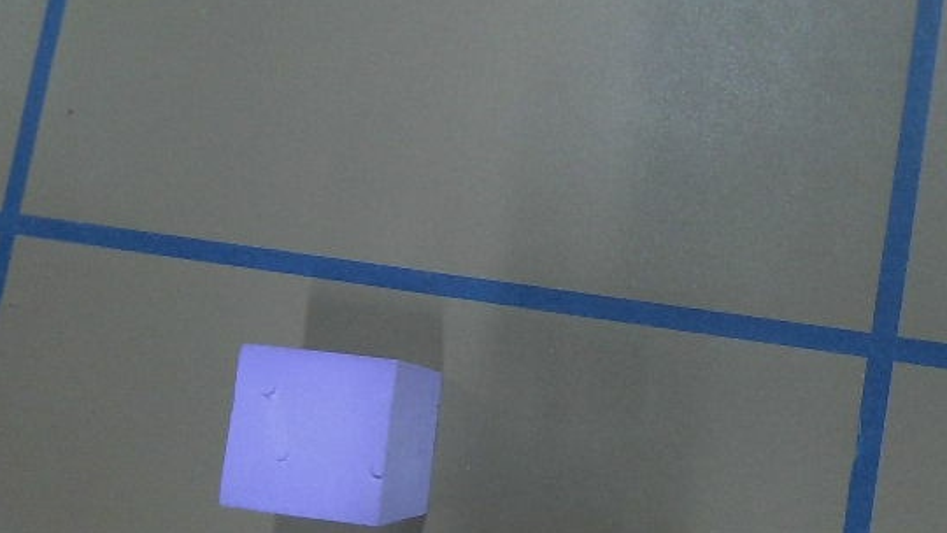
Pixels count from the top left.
Q1. What's the camera's distance to the purple block?
A1. 0.296 m

Q2. Tell me if the purple block would slide into a 0.03 m opening without touching the sides.
A2. No

